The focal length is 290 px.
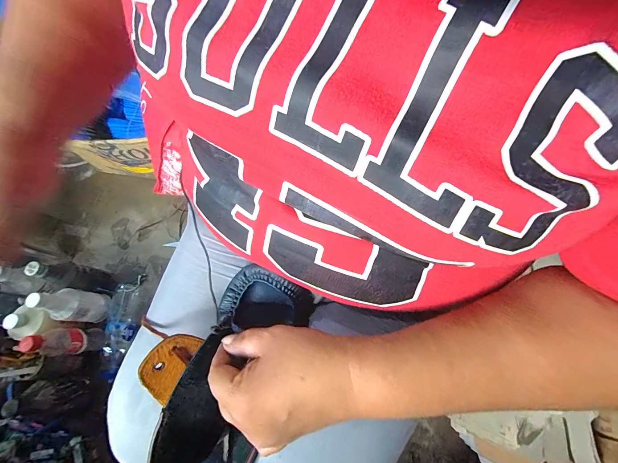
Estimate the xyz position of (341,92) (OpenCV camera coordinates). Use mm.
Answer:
(13, -56, 117)

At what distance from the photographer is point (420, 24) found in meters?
0.11

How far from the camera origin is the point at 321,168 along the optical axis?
0.453 feet

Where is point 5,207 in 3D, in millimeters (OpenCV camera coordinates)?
(-209, -17, 197)

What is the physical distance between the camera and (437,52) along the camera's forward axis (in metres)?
0.10

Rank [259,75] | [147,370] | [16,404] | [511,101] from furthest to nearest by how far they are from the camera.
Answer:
[16,404]
[147,370]
[259,75]
[511,101]

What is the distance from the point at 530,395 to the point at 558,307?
0.183 ft

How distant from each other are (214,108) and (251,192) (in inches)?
2.34

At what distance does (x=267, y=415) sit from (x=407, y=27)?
8.60 inches

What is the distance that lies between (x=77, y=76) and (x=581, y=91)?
0.33m

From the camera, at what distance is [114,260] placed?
0.77m

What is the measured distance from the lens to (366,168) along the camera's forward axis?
12.7cm

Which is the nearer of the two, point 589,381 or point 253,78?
point 253,78

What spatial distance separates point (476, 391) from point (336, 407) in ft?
0.28

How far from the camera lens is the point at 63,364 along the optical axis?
618mm

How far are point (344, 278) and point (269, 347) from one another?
7.3 cm

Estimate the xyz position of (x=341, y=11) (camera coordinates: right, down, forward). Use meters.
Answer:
(0.013, -0.090, 0.117)

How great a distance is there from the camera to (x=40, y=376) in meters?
0.58

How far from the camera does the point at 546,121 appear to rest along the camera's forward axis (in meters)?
0.10

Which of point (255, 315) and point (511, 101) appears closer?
point (511, 101)

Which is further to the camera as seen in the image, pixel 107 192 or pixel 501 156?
pixel 107 192

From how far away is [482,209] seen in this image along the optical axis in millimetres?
119

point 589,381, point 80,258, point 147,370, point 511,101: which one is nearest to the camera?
point 511,101
